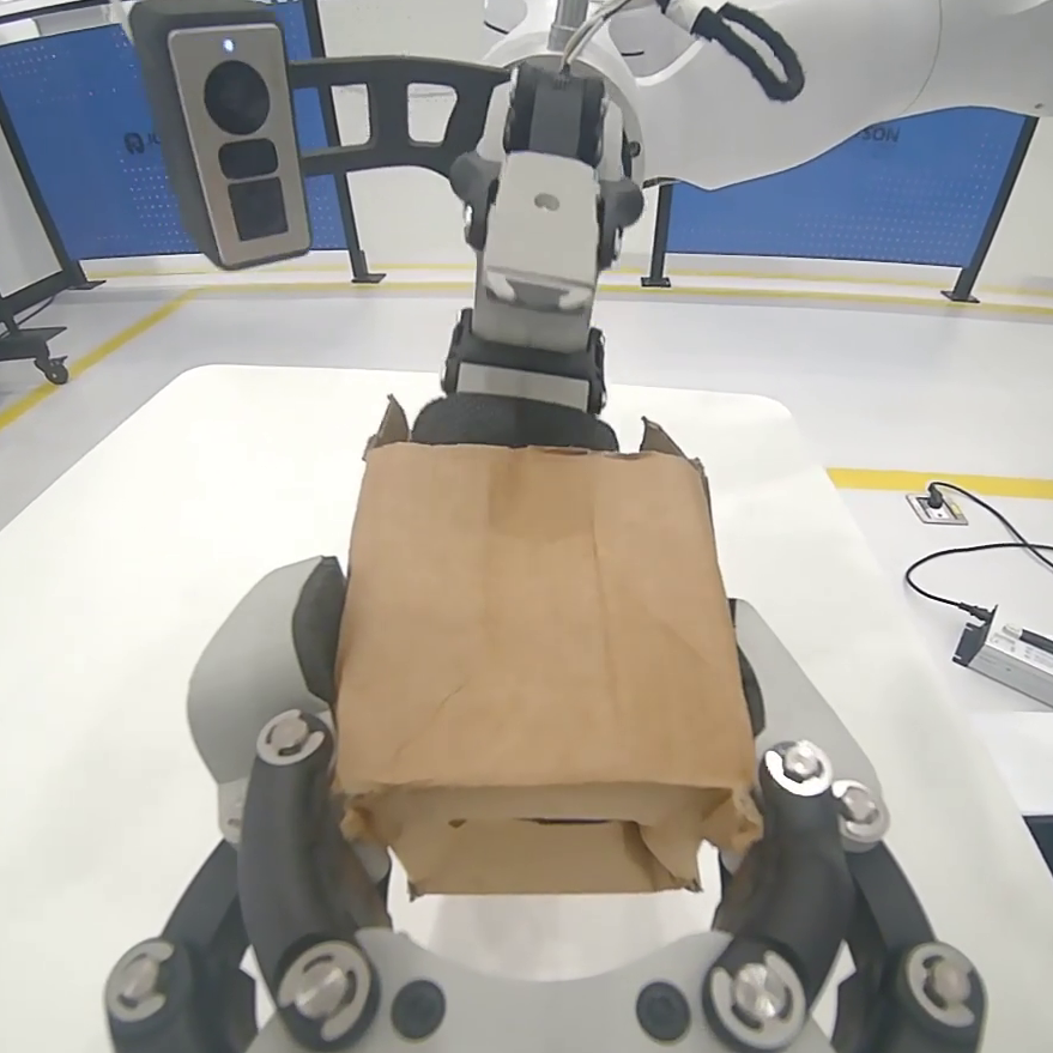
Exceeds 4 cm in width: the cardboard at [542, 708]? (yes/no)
Yes.
